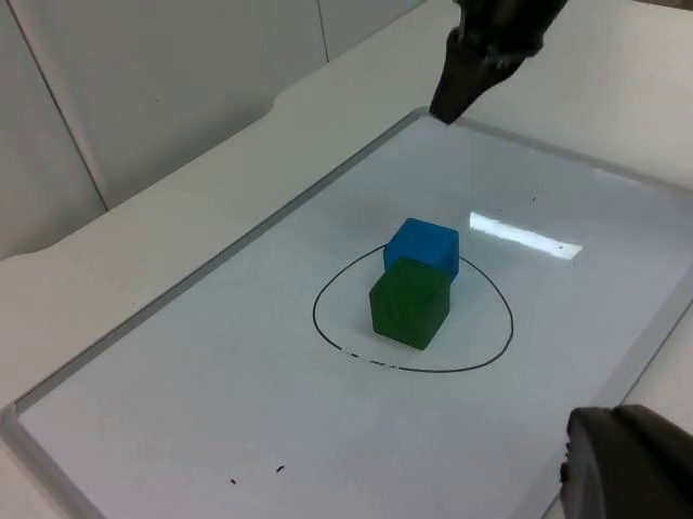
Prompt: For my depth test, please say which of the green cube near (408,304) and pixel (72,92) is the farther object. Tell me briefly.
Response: The farther one is pixel (72,92).

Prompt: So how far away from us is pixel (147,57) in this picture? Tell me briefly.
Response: 76.1 cm.

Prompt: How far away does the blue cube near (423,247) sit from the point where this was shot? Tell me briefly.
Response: Somewhere near 55.9 cm.

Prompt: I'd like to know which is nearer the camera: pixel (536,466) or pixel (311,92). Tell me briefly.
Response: Should be pixel (536,466).

